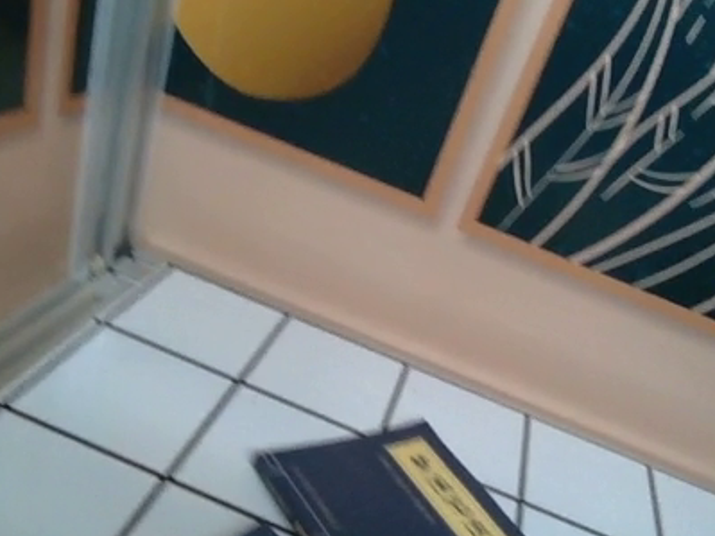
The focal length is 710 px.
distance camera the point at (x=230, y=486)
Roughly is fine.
Its depth is about 38 centimeters.
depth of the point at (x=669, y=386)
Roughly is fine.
Roughly 53 centimeters from the viewpoint.
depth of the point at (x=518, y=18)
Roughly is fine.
The point at (x=518, y=18) sits about 47 centimeters away.
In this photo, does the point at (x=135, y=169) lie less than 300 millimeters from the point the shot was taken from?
no
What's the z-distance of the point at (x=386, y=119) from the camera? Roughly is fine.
The depth is 52 centimeters.
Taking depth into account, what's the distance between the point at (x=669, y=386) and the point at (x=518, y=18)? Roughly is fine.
Estimated: 29 centimeters.
